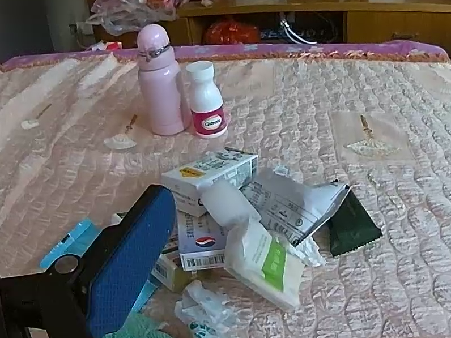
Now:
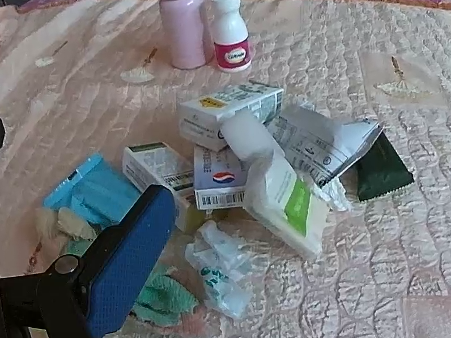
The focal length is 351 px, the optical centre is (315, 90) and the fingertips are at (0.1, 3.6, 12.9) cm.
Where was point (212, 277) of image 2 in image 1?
[200, 330]
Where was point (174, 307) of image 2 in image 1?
out of view
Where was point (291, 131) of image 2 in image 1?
[266, 195]
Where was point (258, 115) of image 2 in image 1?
[235, 181]
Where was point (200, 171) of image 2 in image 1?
[184, 236]
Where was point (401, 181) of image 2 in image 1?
[371, 236]
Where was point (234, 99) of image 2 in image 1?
[212, 168]
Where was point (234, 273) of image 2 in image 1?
[220, 326]
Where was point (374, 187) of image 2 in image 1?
[345, 243]
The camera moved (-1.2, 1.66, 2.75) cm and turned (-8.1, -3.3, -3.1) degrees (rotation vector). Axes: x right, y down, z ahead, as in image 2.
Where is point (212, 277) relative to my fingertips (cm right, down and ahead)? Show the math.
Match in image 1: (200, 330)
Lens distortion: too large to triangulate
Depth by eye ≈ 20.2 cm
Right of the camera ≈ -6.9 cm
Down from the camera ≈ 12.4 cm
Offset = (right, down, depth) − fingertips = (-6.9, 12.4, 20.2) − (0.1, 3.6, 12.9) = (-7.0, 8.8, 7.3) cm
Between the fingers? no
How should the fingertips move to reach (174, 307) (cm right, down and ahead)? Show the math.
Match in image 1: out of view, so can't triangulate
Depth by eye ≈ 19.3 cm
Right of the camera ≈ -9.7 cm
Down from the camera ≈ 14.9 cm
Offset = (right, down, depth) − fingertips = (-9.7, 14.9, 19.3) − (0.1, 3.6, 12.9) = (-9.8, 11.3, 6.4) cm
Between the fingers? no
